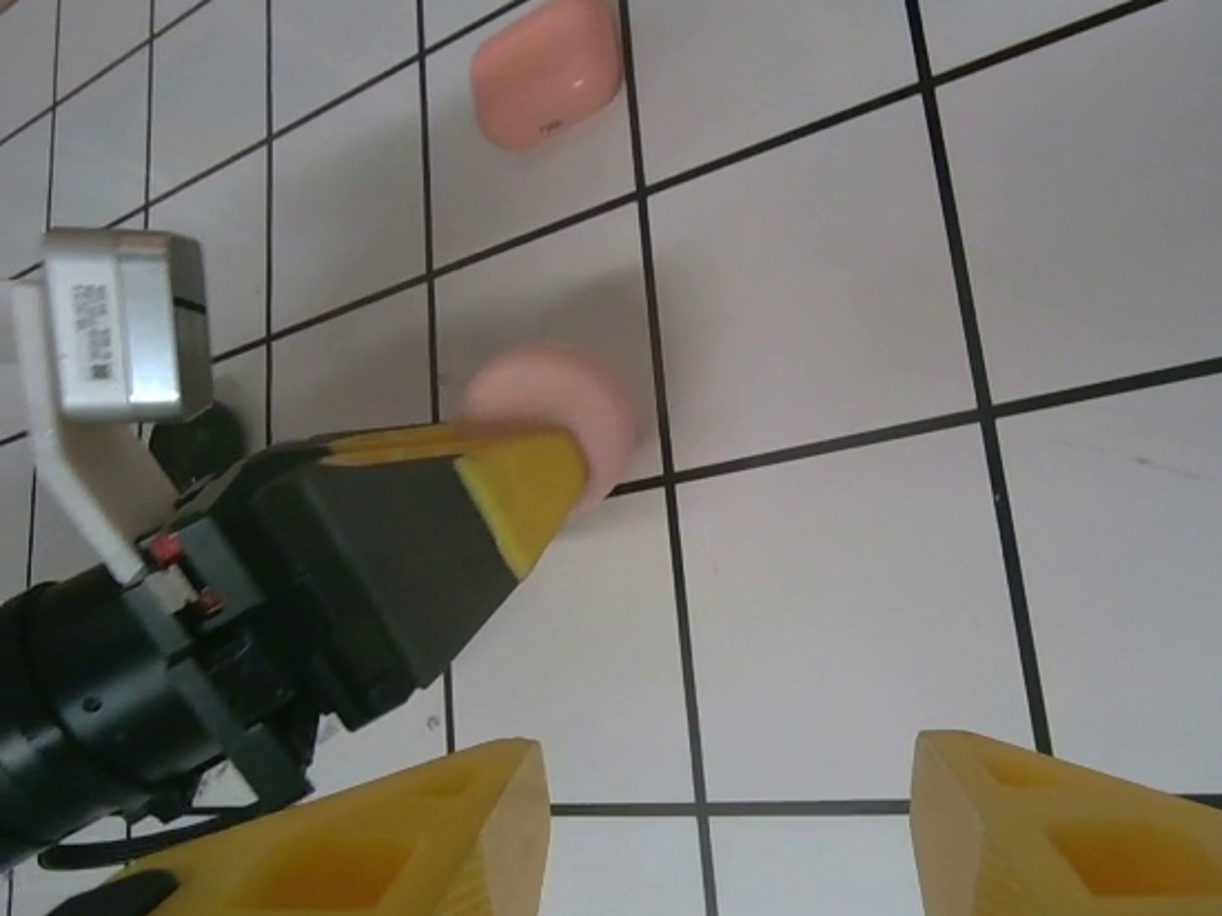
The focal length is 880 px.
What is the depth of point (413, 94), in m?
0.36
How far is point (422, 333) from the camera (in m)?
0.34
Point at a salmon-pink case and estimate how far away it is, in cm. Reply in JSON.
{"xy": [544, 72], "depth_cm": 30.4}
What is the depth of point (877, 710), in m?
0.24
